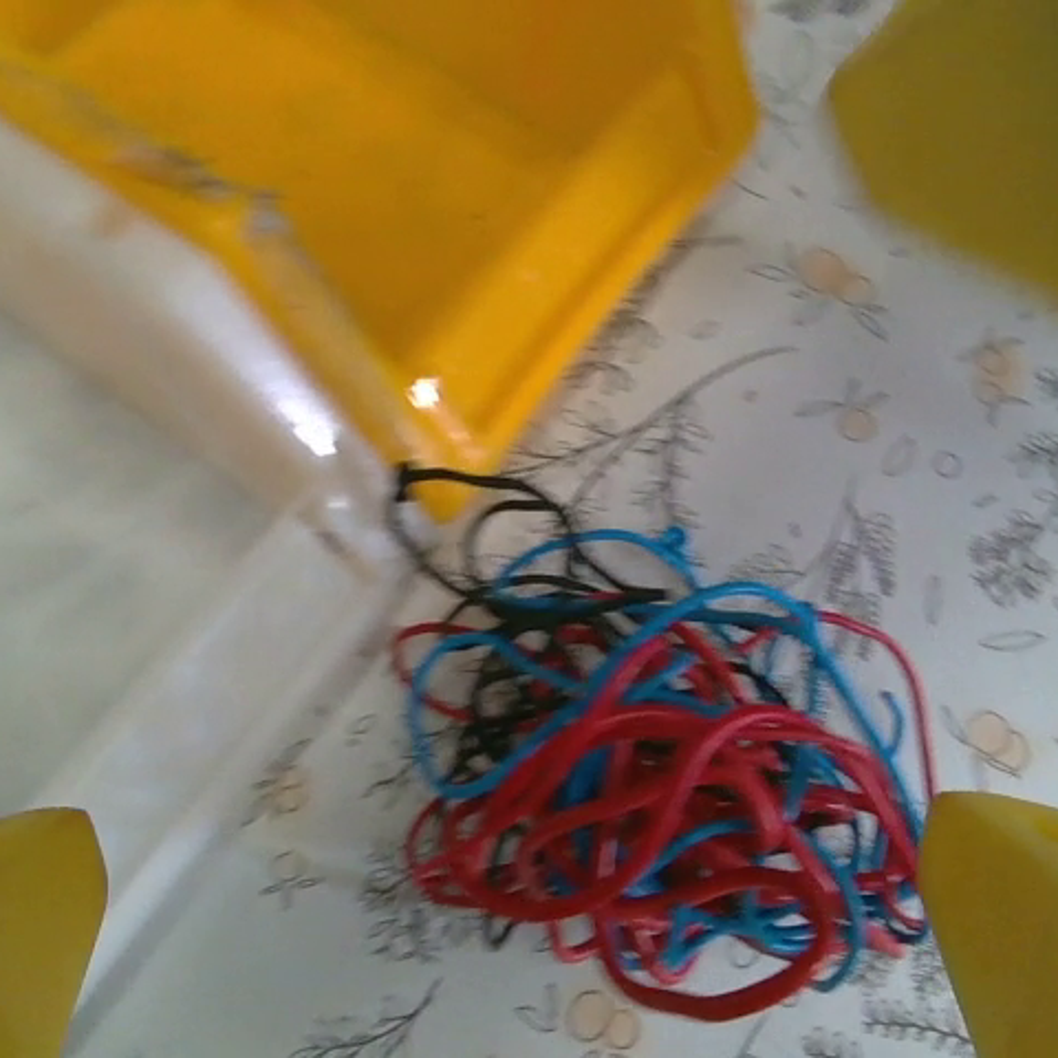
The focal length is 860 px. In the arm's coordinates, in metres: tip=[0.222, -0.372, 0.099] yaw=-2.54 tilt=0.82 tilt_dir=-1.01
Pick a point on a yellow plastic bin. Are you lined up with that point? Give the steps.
Yellow plastic bin: at (435, 186)
Where the gripper would land if it went straight down: (488, 850)
Error right in the image ≈ -0.011 m
Error up in the image ≈ 0.157 m
Image right, in the arm's axes = (cos(yaw), sin(yaw)) = (cos(-2.54), sin(-2.54)) = (-0.824, -0.566)
Image up, in the arm's axes = (-sin(yaw), cos(yaw)) = (0.566, -0.824)
Move = error right × image right + error up × image up = -0.011 × (-0.824, -0.566) + 0.157 × (0.566, -0.824) = (0.098, -0.123) m
New position = tip + move = (0.222, -0.372) + (0.098, -0.123) = (0.320, -0.495) m
Length of the move = √(0.098² + (-0.123)²) = 0.157 m
Lined up (within 0.02 m)? 0.157 ≥ 0.02, so no
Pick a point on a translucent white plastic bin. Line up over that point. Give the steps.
Translucent white plastic bin: at (38, 607)
Where the gripper would land if it went straight down: (488, 850)
Error right in the image ≈ -0.094 m
Error up in the image ≈ 0.049 m
Image right, in the arm's axes = (cos(yaw), sin(yaw)) = (cos(-2.54), sin(-2.54)) = (-0.824, -0.566)
Image up, in the arm's axes = (-sin(yaw), cos(yaw)) = (0.566, -0.824)
Move = error right × image right + error up × image up = -0.094 × (-0.824, -0.566) + 0.049 × (0.566, -0.824) = (0.105, 0.013) m
New position = tip + move = (0.222, -0.372) + (0.105, 0.013) = (0.327, -0.359) m
Length of the move = √(0.105² + 0.013²) = 0.106 m
Lined up before moving (within 0.02 m)? 0.106 ≥ 0.02, so no
